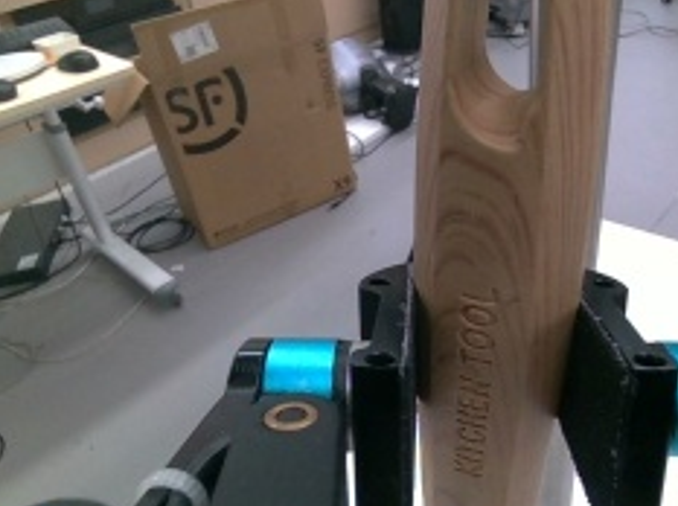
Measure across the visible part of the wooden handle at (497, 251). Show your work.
Actual size ≈ 2.4 cm
Endpoints: (418, 246), (587, 257)
Size in pixels = √((587 - 418)² + (257 - 246)²) = 169 px
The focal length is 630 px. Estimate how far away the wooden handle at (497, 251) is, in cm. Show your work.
Distance from the camera = focal length · actual size / size in pixels = 630 · 2.4 / 169 = 8.9 cm
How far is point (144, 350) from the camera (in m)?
1.57
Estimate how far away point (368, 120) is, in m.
2.47
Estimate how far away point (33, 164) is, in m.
1.66
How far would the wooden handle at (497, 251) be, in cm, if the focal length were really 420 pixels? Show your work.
Distance from the camera = focal length · actual size / size in pixels = 420 · 2.4 / 169 = 6.0 cm
